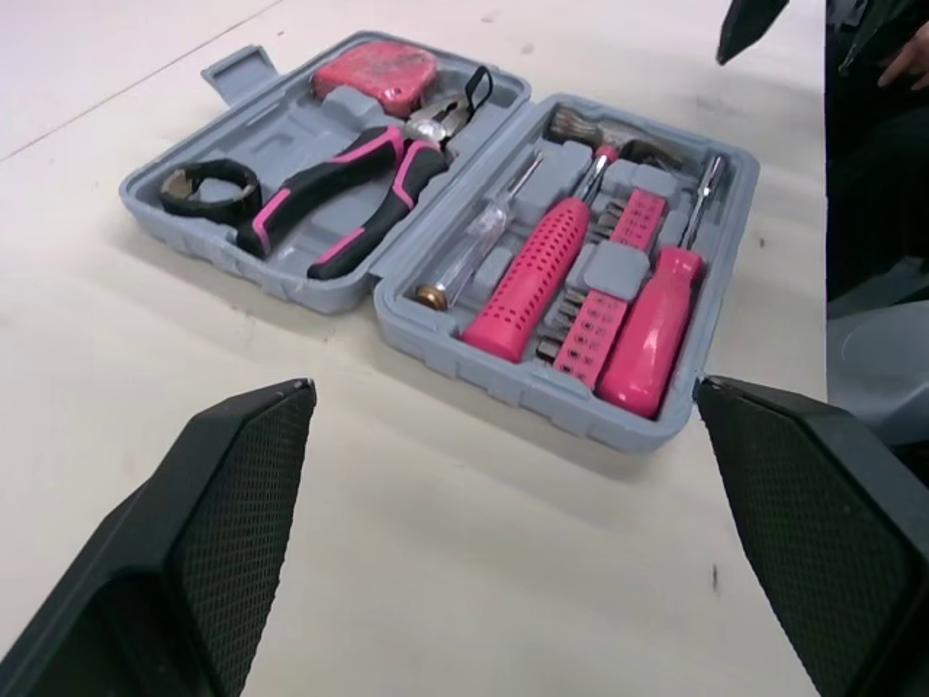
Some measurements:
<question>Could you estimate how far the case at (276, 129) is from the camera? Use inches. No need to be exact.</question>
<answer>11 in</answer>
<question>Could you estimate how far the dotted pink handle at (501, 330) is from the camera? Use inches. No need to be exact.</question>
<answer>8 in</answer>
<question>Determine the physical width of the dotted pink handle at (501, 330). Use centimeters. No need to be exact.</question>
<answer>2 cm</answer>
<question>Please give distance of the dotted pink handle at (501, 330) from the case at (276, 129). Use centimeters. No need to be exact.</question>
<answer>17 cm</answer>
